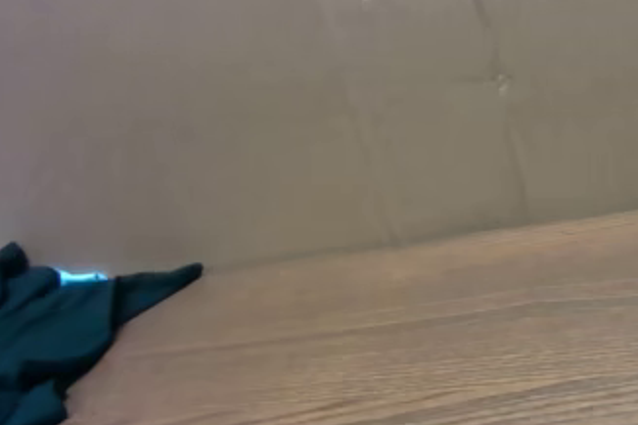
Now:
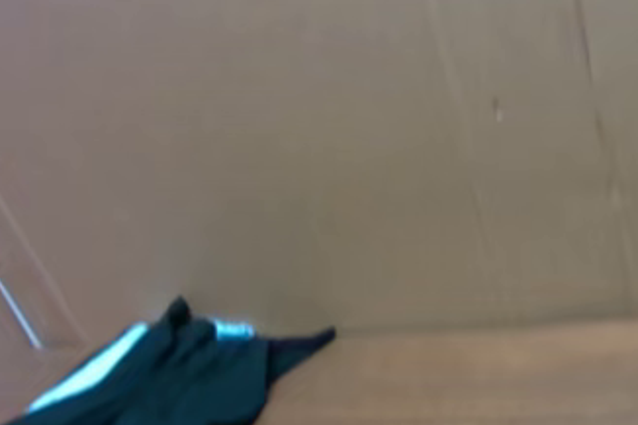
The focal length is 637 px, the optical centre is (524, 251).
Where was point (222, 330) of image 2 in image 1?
[67, 277]
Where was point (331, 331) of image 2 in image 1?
[197, 269]
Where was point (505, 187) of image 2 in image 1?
[380, 80]
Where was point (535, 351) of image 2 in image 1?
[424, 264]
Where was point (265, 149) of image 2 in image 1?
[95, 50]
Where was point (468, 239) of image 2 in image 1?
[344, 146]
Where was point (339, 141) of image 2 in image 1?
[183, 35]
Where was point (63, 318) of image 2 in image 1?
out of view
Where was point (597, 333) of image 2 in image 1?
[493, 241]
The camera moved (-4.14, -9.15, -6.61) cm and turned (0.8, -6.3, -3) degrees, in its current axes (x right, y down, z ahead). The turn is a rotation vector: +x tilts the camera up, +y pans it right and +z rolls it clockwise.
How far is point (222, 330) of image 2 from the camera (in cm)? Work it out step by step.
Same point in image 1: (67, 277)
Lens distortion: small
Without the rotation = (67, 277) rotated by (-0.8, 6.3, 3) degrees = (165, 263)
Parallax in y = 263 - 330 = -67 px
Pixels from centre = 263 - 251 = 12 px
Depth = (focal length * move down - pixels from centre * move ahead) / parallax = (637 * (-9.15) - 12 * (-6.61)) / (-67) = (-5828.55 - (-79.32)) / (-67) = -5749.23 / (-67) = 85.8 cm
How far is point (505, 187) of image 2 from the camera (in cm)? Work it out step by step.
Same point in image 1: (380, 80)
Lens distortion: small
Without the rotation = (380, 80) rotated by (-0.8, 6.3, 3) degrees = (461, 87)
Parallax in y = 87 - 187 = -100 px
Pixels from centre = 87 - 251 = -164 px
Depth = (focal length * move down - pixels from centre * move ahead) / parallax = (637 * (-9.15) - (-164) * (-6.61)) / (-100) = (-5828.55 - 1084.04) / (-100) = -6912.59 / (-100) = 69.1 cm
